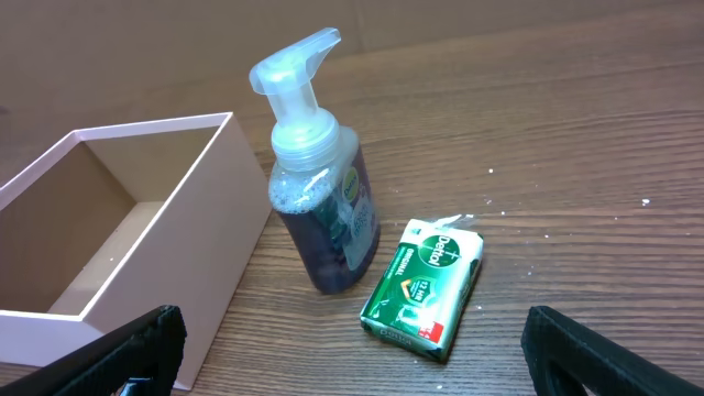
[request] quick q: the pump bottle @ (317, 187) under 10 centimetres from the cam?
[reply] No
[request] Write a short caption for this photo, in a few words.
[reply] Soap, pump bottle and open box on a wooden table
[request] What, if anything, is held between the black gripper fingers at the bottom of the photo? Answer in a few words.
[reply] Nothing; the gripper is empty
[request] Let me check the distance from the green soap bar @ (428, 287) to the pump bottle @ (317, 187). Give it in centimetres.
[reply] ~9.5 centimetres
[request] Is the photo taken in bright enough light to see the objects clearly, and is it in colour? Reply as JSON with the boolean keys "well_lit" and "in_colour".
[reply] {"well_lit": true, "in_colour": true}
